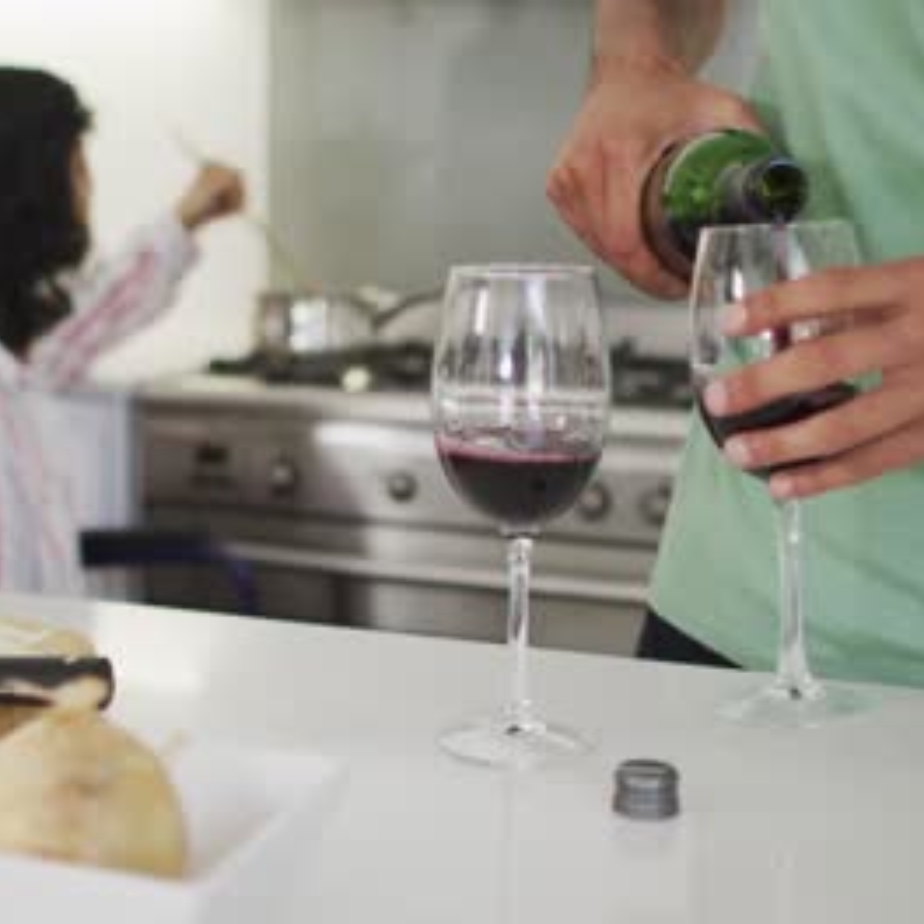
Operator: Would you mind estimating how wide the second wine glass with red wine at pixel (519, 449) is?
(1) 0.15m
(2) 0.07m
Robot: (2)
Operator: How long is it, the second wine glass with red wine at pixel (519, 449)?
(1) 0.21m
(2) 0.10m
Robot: (1)
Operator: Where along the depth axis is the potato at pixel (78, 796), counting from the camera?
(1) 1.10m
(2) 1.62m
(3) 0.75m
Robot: (1)
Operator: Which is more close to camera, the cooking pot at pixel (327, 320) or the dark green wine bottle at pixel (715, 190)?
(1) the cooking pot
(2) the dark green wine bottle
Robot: (2)
